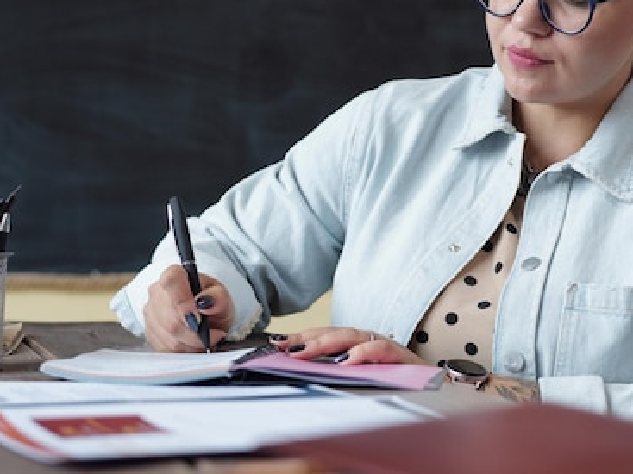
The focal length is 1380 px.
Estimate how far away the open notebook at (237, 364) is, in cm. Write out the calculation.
Opposite edges: (44, 362), (440, 369)
Real span: about 34.7 cm
Span in the image = sqrt((440 - 44)^2 + (369 - 362)^2) = 396 px
Distance = focal length * real span / span in the image = 1380 * 34.7 / 396 = 120.9 cm
